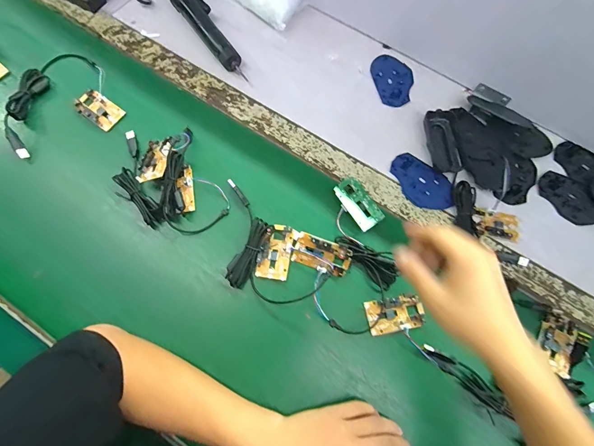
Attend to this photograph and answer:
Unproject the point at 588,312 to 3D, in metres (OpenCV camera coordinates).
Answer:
(0.419, 0.128, 0.448)

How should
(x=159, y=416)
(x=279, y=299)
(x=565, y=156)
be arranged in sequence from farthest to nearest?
(x=565, y=156) > (x=279, y=299) > (x=159, y=416)

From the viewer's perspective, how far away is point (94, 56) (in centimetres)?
56.2

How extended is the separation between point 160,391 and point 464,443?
0.422 m

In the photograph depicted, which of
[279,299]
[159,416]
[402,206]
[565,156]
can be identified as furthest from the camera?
[565,156]

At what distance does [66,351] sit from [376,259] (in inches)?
14.68

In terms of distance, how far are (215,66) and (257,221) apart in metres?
0.334

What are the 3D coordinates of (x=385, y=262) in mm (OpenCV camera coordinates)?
(123, 55, 433)

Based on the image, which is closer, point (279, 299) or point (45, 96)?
point (279, 299)

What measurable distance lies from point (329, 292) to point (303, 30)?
1.606 feet

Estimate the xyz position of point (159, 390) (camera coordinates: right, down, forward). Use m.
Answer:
(-0.156, 0.190, 0.354)

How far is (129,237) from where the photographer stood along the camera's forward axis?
17.98 inches

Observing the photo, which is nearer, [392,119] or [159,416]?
[159,416]

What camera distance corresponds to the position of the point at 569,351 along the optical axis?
420 mm

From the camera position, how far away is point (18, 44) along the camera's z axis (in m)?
0.549

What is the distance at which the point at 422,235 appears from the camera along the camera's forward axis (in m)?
0.329

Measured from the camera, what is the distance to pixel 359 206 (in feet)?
1.526

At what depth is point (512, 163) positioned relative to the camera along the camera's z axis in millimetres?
519

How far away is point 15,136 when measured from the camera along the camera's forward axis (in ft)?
1.593

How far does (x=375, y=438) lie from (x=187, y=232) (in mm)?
358

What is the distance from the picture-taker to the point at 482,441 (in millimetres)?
429

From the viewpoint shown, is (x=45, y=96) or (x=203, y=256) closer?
(x=203, y=256)

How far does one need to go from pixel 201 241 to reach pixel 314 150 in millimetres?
227
